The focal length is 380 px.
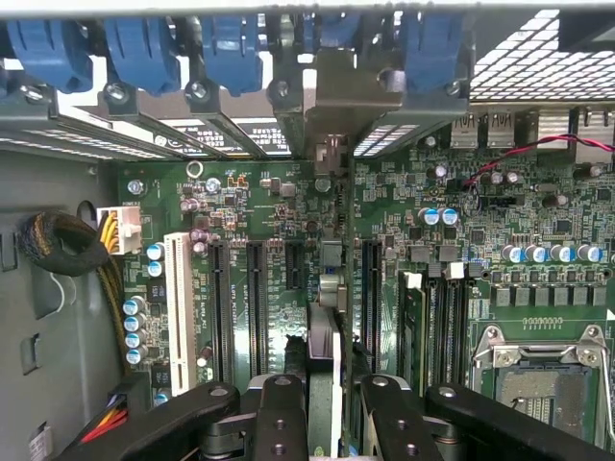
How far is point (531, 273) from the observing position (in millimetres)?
204

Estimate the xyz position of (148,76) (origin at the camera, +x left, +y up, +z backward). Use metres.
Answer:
(0.034, 0.034, -0.081)

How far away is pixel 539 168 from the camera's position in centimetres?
19.9

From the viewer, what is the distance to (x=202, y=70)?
0.088 m

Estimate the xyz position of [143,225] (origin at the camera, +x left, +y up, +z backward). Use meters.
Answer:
(0.088, 0.005, -0.203)

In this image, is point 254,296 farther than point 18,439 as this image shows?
Yes

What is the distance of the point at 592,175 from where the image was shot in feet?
0.618

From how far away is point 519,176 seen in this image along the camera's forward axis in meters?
0.199

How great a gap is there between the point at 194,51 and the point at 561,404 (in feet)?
0.821

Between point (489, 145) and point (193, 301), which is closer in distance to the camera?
point (489, 145)

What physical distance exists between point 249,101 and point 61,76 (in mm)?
41

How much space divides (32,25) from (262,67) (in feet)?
0.154

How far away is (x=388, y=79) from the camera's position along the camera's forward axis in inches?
3.42

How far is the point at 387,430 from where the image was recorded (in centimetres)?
8.0

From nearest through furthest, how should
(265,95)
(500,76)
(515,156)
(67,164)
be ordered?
(265,95)
(500,76)
(67,164)
(515,156)

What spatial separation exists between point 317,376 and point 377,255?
0.286ft

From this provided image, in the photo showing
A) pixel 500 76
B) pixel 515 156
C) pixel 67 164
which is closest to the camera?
pixel 500 76

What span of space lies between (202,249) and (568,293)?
196 millimetres

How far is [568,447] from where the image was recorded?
7.7 centimetres

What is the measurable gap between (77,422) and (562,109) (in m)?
0.267

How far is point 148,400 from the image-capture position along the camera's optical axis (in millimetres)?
206

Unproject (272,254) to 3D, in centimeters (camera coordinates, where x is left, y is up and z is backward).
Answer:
(1.9, -1.0, -20.5)

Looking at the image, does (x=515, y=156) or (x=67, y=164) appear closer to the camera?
(x=67, y=164)
